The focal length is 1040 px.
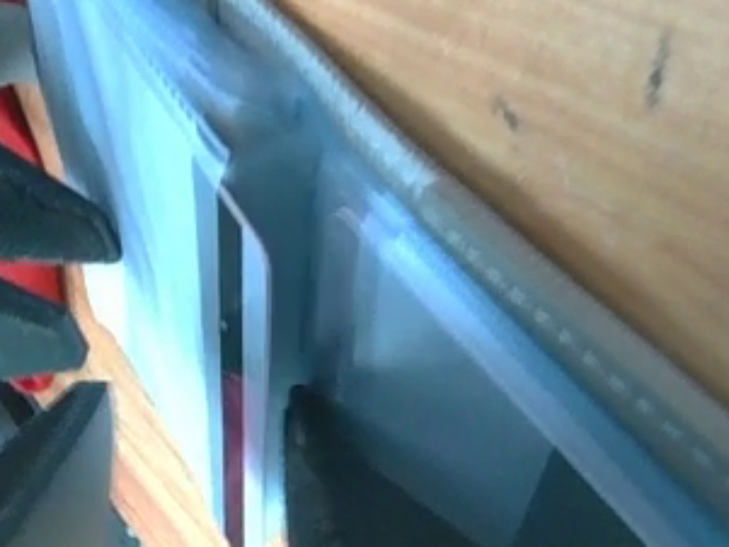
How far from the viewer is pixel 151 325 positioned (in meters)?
0.18

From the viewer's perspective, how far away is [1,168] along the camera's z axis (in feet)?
0.55

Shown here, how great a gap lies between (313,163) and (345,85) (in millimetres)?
11

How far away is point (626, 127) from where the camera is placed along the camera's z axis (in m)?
0.09

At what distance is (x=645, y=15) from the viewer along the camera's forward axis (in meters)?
0.08

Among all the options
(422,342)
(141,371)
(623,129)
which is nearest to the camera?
(623,129)

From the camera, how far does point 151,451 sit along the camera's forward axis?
276mm

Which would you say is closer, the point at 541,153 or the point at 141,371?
the point at 541,153

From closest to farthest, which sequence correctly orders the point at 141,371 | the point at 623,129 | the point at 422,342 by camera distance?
the point at 623,129
the point at 422,342
the point at 141,371

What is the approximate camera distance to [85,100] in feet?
0.52

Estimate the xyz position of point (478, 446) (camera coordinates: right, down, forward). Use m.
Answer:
(0.011, 0.018, 0.109)

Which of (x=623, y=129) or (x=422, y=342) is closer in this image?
(x=623, y=129)

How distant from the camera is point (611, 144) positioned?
8.9 centimetres

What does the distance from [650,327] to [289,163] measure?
1.76 inches

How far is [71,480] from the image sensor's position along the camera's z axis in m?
0.11

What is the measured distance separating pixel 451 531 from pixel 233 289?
0.170 feet

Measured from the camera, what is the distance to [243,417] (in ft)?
0.50

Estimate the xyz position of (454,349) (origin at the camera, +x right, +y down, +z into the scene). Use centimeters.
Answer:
(0.8, 0.8, 10.6)

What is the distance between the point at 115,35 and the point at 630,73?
7.6cm

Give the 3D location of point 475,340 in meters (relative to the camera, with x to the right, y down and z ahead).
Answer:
(0.010, 0.006, 0.102)
